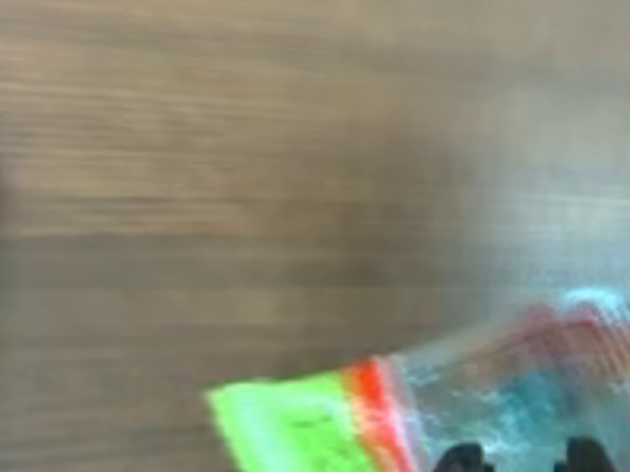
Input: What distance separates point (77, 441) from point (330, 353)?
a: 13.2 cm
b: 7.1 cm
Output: b: 7.1 cm
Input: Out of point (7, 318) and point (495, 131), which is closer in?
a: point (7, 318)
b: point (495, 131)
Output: a: point (7, 318)
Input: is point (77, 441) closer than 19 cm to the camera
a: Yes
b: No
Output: b: No
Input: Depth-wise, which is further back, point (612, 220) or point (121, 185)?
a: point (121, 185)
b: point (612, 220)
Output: b: point (612, 220)
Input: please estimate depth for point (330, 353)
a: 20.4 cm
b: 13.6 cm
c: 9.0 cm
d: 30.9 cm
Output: d: 30.9 cm
